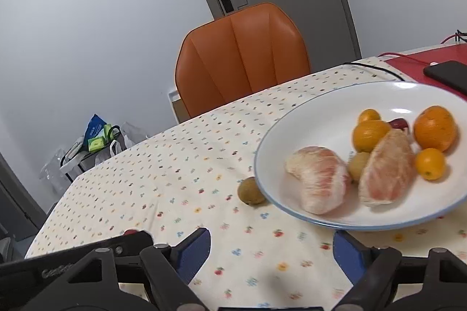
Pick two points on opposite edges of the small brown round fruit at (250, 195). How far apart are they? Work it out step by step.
Real span ≈ 2.5 cm
Edge pixels: (243, 180), (255, 205)
Apparent span = √((255 − 243)² + (205 − 180)²) = 28 px
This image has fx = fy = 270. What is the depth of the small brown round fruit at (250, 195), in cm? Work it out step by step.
Depth = focal length × real span / apparent span = 270 × 2.5 / 28 = 24.1 cm
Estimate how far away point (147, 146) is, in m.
0.48
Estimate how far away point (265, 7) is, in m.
0.84
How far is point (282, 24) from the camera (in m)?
0.81
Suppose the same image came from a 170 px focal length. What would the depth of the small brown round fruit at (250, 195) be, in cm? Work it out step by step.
Depth = focal length × real span / apparent span = 170 × 2.5 / 28 = 15.2 cm
